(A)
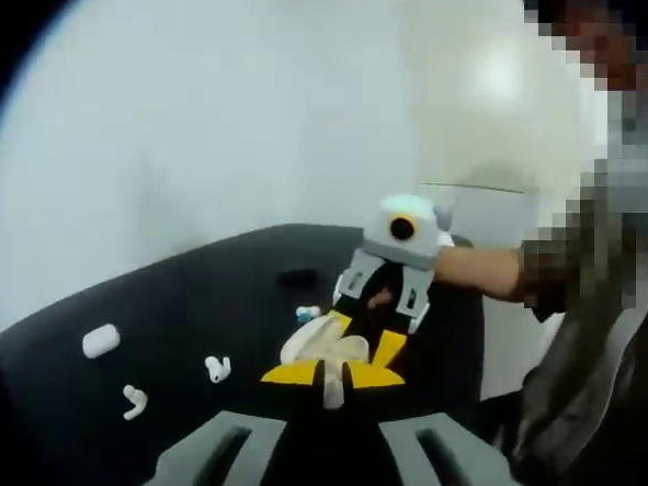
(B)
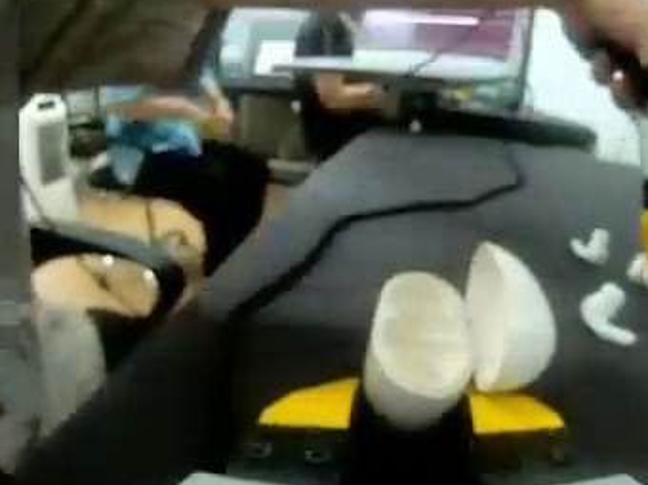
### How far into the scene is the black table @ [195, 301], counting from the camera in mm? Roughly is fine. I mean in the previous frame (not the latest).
298 mm

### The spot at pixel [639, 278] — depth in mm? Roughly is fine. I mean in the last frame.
181 mm

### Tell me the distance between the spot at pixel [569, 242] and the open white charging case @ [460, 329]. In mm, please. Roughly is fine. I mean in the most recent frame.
191 mm

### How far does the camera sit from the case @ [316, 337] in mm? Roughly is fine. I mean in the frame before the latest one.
157 mm

